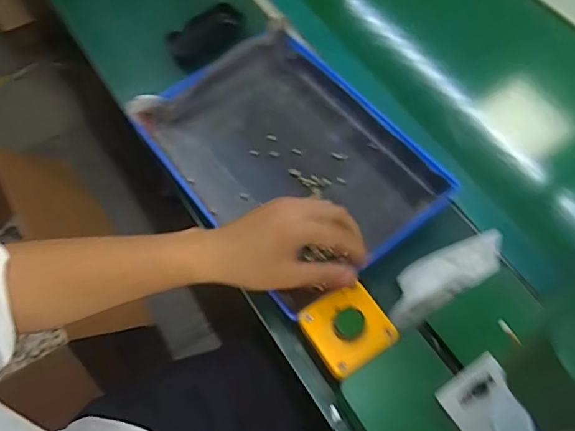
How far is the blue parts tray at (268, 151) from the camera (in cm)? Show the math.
Edges: (192, 73), (391, 249)
Real size ≈ 31.3 cm
Size in the image = √((391 − 192)² + (249 − 73)²) = 266 px
Focal length ≈ 470 px
Distance = focal length × real size ÷ size in the image = 470 × 31.3 ÷ 266 = 55.3 cm
